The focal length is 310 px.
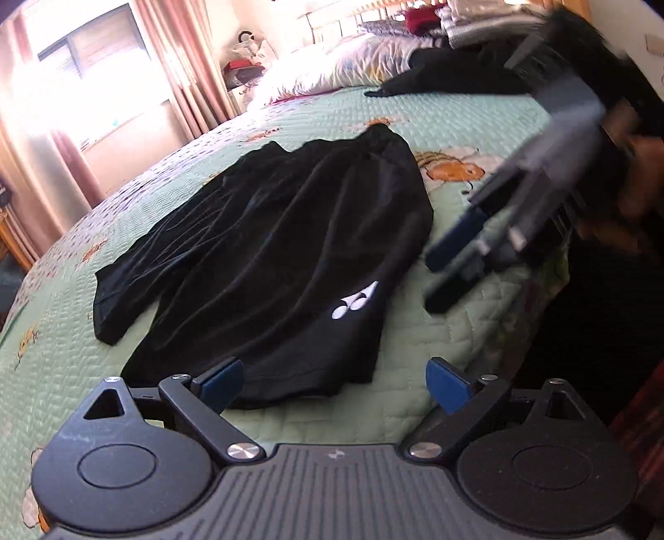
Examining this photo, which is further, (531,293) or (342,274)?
(342,274)

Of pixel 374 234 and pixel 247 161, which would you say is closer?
pixel 374 234

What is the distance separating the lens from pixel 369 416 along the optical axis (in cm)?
16.5

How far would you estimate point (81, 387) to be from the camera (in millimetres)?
254

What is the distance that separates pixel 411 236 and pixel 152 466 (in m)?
0.239

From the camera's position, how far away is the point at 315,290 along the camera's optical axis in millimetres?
236

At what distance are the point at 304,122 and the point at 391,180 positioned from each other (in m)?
0.614

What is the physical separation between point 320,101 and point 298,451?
1.230 metres

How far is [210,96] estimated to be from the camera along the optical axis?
2.122m

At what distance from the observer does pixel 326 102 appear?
0.970m

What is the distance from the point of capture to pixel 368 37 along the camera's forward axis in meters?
0.959

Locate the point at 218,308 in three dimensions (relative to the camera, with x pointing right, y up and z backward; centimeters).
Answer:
(-10.4, -1.9, -26.0)

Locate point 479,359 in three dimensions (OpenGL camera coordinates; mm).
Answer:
(87, -45, -171)

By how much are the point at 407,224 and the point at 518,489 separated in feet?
0.798

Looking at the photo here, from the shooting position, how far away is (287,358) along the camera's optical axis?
206 millimetres

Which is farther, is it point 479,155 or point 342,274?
point 479,155

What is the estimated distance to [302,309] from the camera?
0.227 meters
